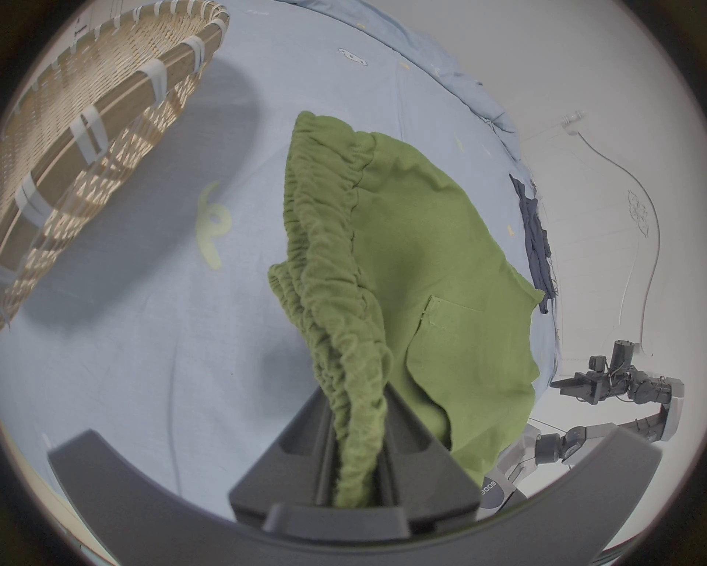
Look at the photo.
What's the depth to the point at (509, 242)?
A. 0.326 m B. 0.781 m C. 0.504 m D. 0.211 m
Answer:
A
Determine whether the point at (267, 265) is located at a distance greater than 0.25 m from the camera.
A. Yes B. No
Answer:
B
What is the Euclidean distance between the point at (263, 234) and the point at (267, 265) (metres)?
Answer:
0.019 m
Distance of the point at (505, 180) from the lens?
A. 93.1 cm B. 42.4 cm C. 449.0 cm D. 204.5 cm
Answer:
B
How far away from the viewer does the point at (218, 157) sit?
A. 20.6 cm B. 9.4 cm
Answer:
B
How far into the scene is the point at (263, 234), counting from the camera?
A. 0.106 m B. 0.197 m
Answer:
A
